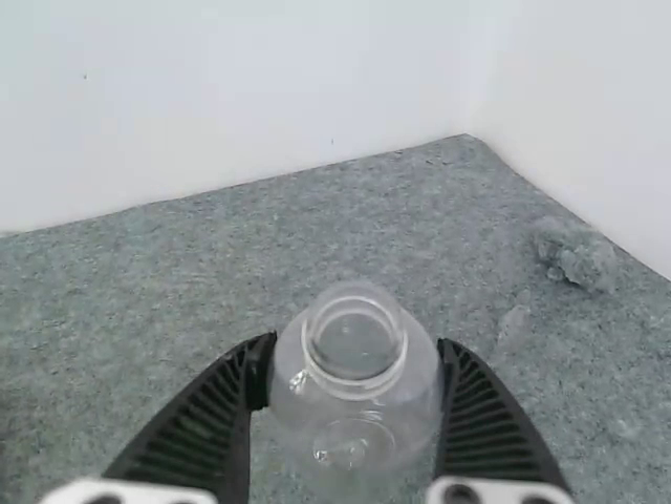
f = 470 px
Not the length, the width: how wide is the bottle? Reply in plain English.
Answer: The physical width of the bottle comes out to 1.8 inches.
